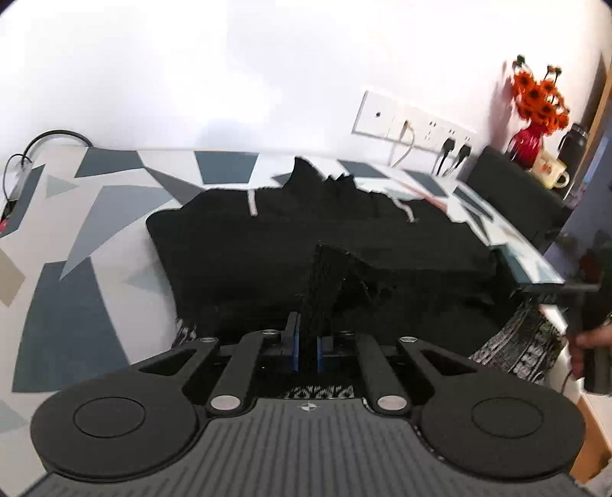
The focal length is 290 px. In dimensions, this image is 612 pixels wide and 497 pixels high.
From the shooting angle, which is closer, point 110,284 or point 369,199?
point 110,284

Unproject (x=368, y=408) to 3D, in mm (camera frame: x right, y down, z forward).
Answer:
(14, 37, 59)

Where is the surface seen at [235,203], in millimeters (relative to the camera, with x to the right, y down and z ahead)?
(-85, -55, 320)

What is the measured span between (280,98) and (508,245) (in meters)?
0.545

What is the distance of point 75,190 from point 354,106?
0.506 meters

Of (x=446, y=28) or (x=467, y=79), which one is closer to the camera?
(x=446, y=28)

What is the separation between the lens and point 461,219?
524 mm

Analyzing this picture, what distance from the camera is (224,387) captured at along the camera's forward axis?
6.5 centimetres

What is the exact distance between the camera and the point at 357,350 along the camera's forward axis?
0.089m

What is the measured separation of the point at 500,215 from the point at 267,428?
0.823 m

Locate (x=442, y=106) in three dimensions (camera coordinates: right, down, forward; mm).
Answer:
(328, -356, 584)

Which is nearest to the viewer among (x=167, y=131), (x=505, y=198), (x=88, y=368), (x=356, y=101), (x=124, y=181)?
(x=88, y=368)

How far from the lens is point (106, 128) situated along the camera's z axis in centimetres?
34.4

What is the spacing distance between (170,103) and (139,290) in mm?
321

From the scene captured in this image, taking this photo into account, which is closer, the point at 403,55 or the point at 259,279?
the point at 259,279

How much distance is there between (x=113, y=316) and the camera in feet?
0.611

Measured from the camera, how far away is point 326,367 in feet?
0.312

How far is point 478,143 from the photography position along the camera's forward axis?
0.721 metres

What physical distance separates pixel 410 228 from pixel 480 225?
28.5cm

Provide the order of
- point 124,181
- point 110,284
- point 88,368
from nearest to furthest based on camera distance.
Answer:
point 88,368 < point 110,284 < point 124,181

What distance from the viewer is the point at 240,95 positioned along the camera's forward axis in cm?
41.5

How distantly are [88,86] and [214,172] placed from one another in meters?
0.267

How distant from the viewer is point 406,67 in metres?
0.485
